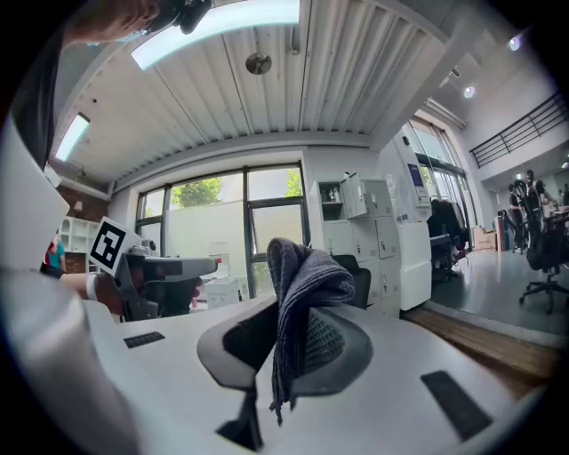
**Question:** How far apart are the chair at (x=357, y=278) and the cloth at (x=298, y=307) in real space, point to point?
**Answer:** Approx. 49.0 in.

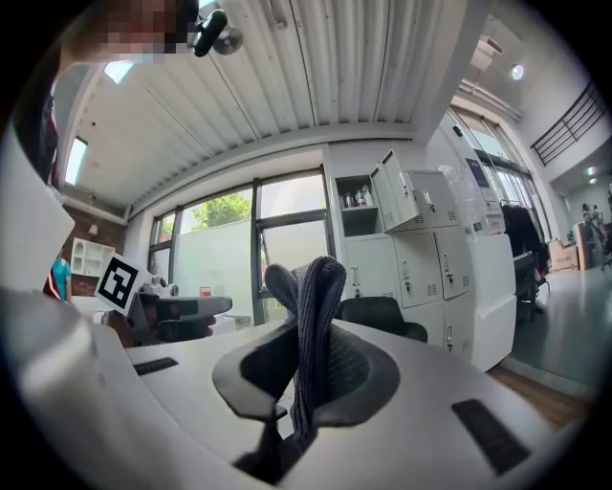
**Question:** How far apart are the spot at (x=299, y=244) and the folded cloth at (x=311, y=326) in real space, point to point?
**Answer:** Approx. 67.4 in.

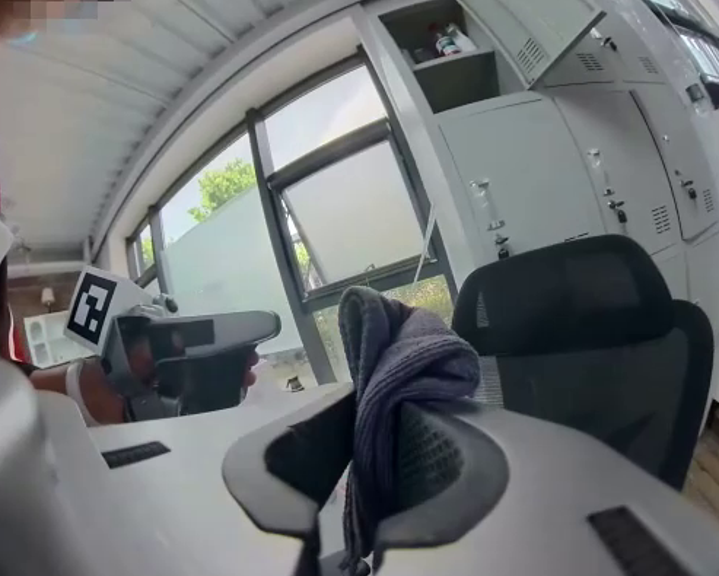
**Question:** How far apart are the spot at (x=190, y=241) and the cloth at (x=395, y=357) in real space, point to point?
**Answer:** Approx. 95.9 in.

